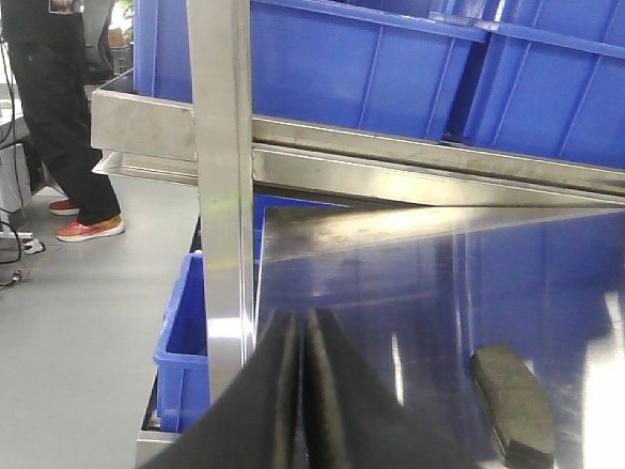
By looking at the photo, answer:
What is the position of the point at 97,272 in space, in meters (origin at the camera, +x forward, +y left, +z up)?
(2.215, 0.907, -0.162)

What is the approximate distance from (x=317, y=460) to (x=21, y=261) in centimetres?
251.3

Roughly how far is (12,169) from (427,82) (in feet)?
7.396

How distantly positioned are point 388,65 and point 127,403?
1.269 metres

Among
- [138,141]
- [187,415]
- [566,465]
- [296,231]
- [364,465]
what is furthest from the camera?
[187,415]

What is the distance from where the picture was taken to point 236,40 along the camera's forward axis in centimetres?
56.3

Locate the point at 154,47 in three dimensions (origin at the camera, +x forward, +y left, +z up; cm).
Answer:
(67.6, 20.7, 24.5)

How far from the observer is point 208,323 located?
2.319 ft

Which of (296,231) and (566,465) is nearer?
(566,465)

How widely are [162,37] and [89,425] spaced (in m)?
1.189

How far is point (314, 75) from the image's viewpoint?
0.711 metres

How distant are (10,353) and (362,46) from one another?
162.7 centimetres

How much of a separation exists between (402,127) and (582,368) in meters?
0.449

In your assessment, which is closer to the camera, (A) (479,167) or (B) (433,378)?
(B) (433,378)

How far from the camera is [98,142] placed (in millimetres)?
645

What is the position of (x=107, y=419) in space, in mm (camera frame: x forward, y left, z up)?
(1484, 573, -515)

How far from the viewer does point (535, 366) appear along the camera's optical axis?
15.10 inches

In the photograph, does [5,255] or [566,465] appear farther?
[5,255]

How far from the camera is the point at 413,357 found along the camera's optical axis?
38.7 cm

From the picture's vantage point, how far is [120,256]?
234.5 cm

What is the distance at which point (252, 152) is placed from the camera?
0.624 metres

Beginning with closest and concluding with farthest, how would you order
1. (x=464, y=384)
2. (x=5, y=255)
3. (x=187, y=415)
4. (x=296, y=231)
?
(x=464, y=384)
(x=296, y=231)
(x=187, y=415)
(x=5, y=255)

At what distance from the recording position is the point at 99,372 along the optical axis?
166.2 centimetres
